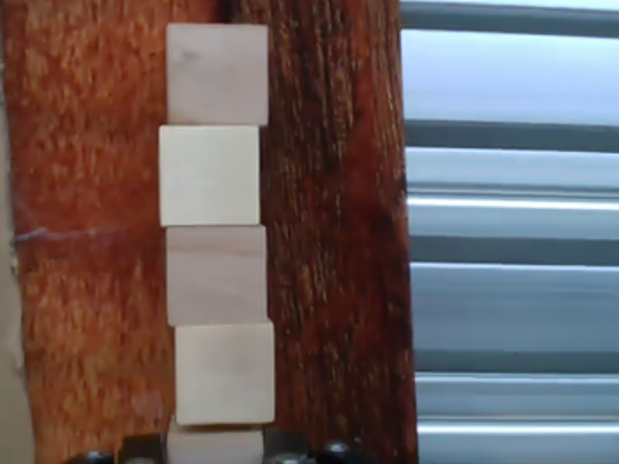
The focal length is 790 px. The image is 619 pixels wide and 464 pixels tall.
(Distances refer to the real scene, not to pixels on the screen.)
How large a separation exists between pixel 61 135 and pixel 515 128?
154 mm

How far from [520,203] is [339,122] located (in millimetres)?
70

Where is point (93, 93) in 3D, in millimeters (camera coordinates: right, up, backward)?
(-70, 45, -251)

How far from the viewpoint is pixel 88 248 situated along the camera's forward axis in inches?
9.95

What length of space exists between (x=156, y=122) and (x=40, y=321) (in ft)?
0.248

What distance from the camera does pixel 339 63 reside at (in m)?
0.266

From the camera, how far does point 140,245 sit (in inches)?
10.08

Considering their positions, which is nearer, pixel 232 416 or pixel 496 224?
pixel 232 416

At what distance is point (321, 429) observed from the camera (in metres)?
0.271

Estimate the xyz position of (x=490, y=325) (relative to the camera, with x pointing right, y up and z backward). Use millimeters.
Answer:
(63, -32, -283)

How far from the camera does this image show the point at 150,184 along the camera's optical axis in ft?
0.839

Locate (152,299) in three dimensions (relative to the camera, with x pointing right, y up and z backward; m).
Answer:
(-0.052, -0.022, -0.258)

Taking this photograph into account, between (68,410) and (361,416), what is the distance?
9.9cm

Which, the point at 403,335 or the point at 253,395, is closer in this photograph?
the point at 253,395

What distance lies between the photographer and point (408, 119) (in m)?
0.273

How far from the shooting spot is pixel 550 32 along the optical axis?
0.922ft

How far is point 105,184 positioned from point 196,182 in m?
0.041

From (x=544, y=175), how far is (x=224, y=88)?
0.121 meters

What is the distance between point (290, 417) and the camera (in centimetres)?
26.9

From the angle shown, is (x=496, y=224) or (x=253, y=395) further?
(x=496, y=224)

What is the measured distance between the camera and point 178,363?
23.1 cm
